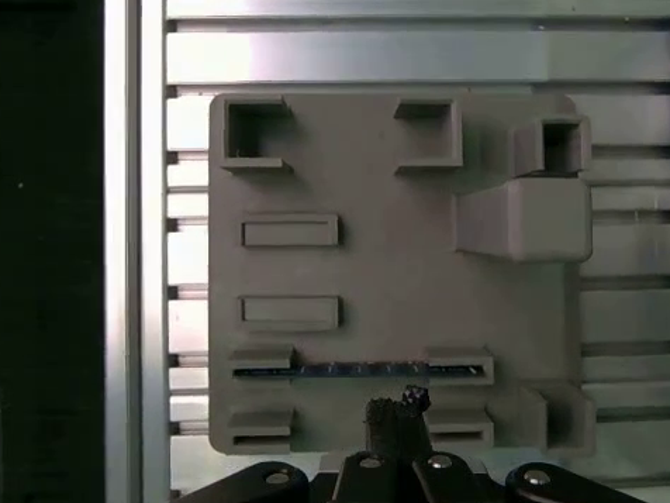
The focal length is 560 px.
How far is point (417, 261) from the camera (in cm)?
32.5
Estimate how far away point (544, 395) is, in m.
0.311
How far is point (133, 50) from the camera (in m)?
0.333
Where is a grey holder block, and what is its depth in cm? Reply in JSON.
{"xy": [376, 268], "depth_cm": 32.4}
